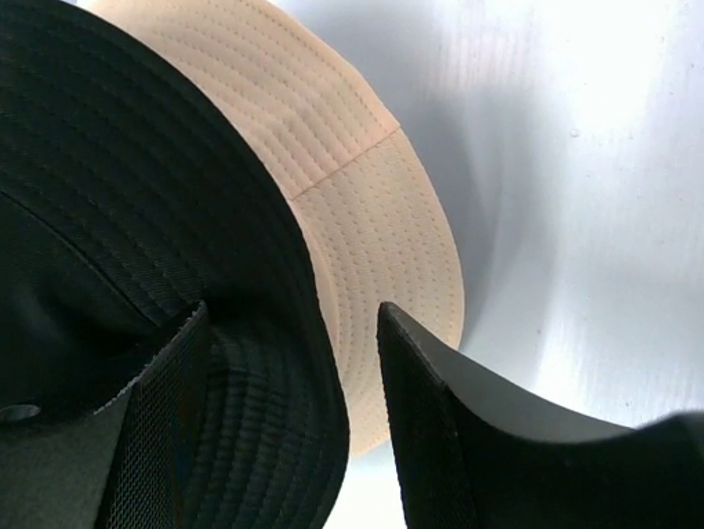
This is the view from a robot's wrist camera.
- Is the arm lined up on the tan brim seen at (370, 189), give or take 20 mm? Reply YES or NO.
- NO
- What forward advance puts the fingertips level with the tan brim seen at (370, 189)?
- 6.0 cm
